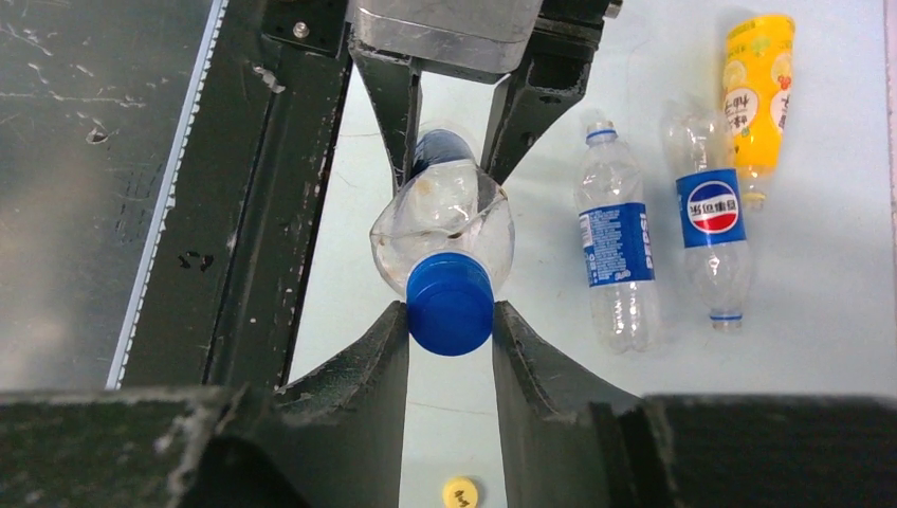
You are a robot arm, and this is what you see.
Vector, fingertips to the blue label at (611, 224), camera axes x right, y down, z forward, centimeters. (15.3, -4.6, 28.5)
